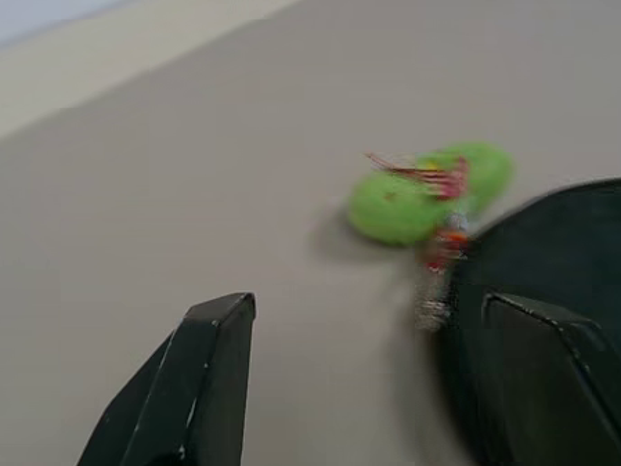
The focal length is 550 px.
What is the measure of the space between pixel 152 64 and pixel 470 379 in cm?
35.0

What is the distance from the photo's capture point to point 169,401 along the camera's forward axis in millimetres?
66

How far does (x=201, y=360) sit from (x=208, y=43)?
1.349ft

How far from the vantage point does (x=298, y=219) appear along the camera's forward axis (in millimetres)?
248

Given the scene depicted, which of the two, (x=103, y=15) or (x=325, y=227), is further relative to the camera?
(x=103, y=15)

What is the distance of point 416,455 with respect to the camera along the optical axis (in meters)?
0.153

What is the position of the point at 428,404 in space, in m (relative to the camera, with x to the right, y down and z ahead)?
(0.037, 0.054, 0.167)

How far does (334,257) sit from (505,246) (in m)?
0.068

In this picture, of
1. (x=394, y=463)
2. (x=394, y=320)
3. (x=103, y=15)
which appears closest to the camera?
(x=394, y=463)

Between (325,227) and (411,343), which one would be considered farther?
(325,227)

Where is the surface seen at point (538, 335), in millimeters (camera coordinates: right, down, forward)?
(34, 15, 80)

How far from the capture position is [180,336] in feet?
0.250

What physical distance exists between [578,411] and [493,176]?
183 mm

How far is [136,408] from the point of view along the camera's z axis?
0.066m

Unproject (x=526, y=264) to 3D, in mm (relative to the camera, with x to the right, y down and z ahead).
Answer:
(81, 12, 201)

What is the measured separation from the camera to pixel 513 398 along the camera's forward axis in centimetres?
8.7

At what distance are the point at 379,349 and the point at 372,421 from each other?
0.098 ft

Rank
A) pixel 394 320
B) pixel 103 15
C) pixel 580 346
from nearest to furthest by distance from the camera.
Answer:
pixel 580 346 < pixel 394 320 < pixel 103 15

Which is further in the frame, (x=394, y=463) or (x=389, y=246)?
(x=389, y=246)

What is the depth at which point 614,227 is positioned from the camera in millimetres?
212

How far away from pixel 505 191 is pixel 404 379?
0.384 ft

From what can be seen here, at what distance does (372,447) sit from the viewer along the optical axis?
0.511 ft

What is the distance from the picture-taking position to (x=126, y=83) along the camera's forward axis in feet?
1.287
